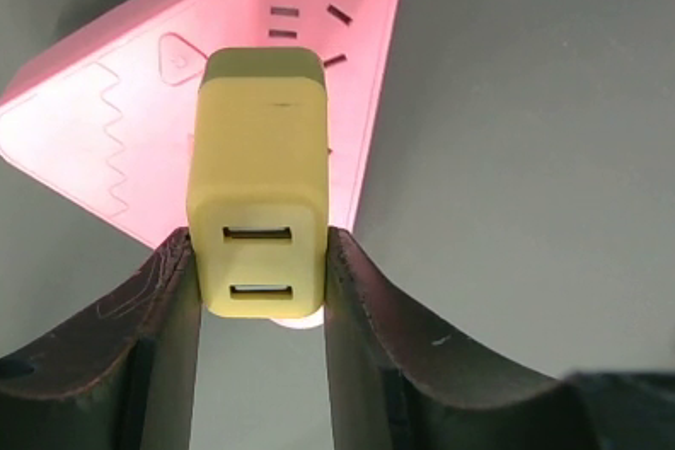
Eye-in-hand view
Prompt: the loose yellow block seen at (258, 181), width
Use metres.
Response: 0.026 m

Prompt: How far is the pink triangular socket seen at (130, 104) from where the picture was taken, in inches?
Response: 7.5 in

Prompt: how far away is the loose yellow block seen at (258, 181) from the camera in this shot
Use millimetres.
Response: 122 mm

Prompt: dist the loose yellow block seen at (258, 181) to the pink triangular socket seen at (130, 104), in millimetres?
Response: 79 mm

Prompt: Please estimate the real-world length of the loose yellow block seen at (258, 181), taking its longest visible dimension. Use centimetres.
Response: 5.7 cm

